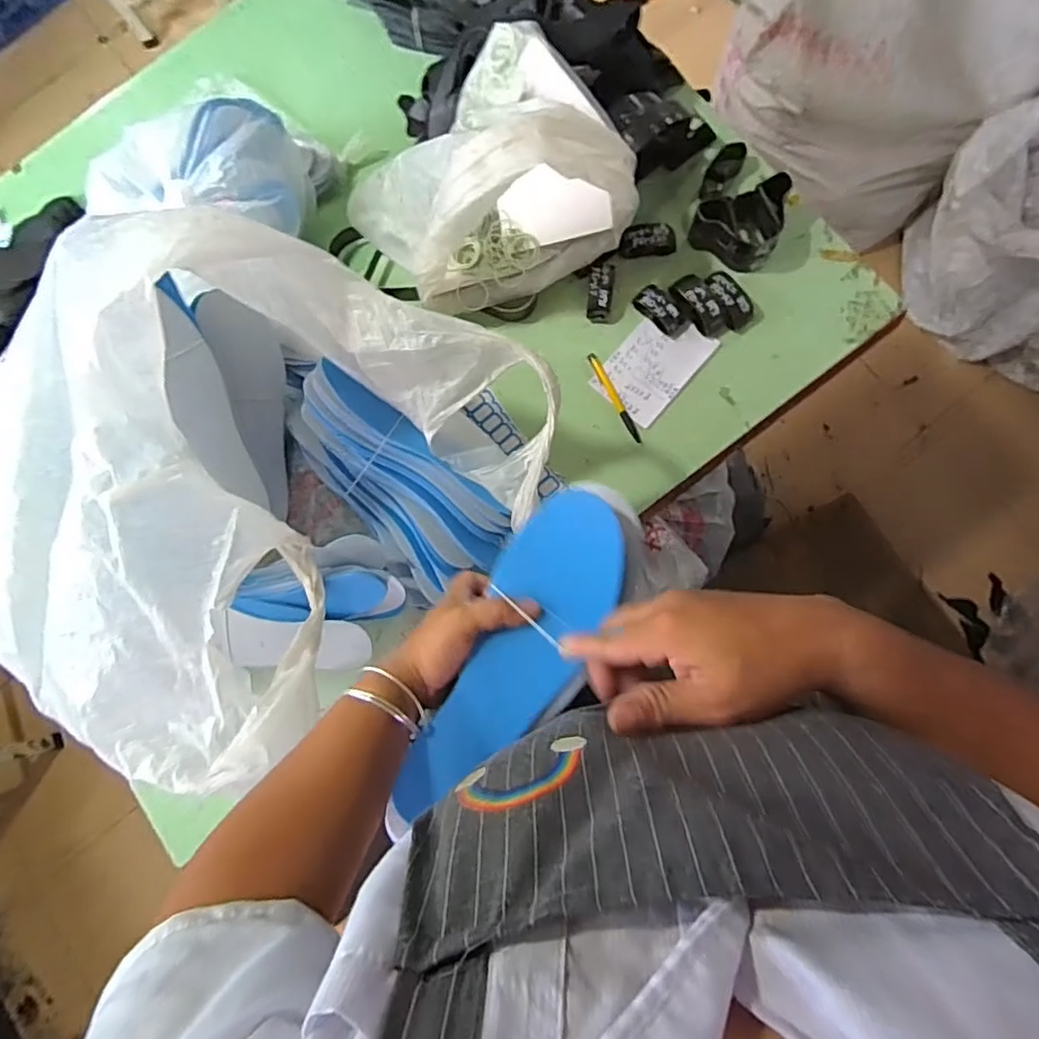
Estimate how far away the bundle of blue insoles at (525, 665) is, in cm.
44.4
